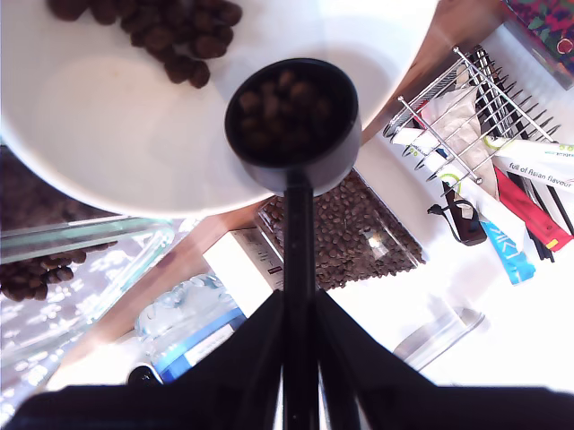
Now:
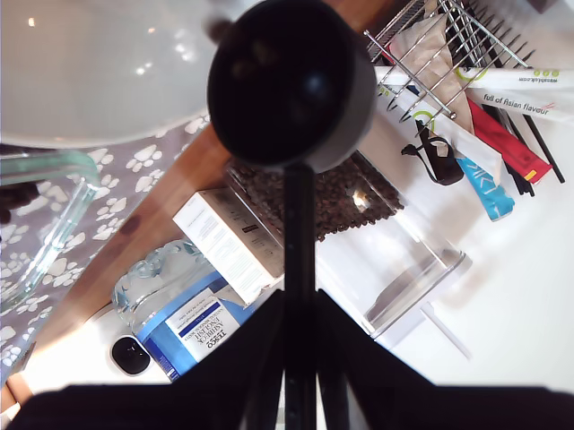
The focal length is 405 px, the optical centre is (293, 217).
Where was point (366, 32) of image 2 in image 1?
[400, 98]
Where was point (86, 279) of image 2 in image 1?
[117, 308]
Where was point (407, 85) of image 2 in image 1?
[436, 148]
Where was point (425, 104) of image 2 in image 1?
[453, 167]
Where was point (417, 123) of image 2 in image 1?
[443, 184]
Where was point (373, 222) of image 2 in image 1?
[394, 274]
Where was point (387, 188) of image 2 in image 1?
[411, 244]
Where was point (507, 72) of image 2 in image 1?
[533, 144]
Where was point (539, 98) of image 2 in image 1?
[563, 172]
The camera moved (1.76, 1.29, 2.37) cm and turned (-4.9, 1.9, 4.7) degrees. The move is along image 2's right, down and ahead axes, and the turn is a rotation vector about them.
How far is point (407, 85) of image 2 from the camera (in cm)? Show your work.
In image 1: (436, 148)
Lens distortion: small
Without the rotation = (436, 148) rotated by (4.9, -1.9, -4.7) degrees = (416, 102)
Disparity in y = 102 - 85 = 17 px
Pixels from centre = 102 - 217 = -115 px
Depth = (focal length * move down - pixels from centre * move ahead) / disparity = (405 * 1.29 - (-115) * 2.37) / 17 = (522.45 - (-272.55)) / 17 = 795 / 17 = 46.8 cm
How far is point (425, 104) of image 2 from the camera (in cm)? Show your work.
In image 1: (453, 167)
Lens distortion: small
Without the rotation = (453, 167) rotated by (4.9, -1.9, -4.7) degrees = (434, 120)
Disparity in y = 120 - 104 = 16 px
Pixels from centre = 120 - 217 = -97 px
Depth = (focal length * move down - pixels from centre * move ahead) / disparity = (405 * 1.29 - (-97) * 2.37) / 16 = (522.45 - (-229.89)) / 16 = 752.34 / 16 = 47.0 cm
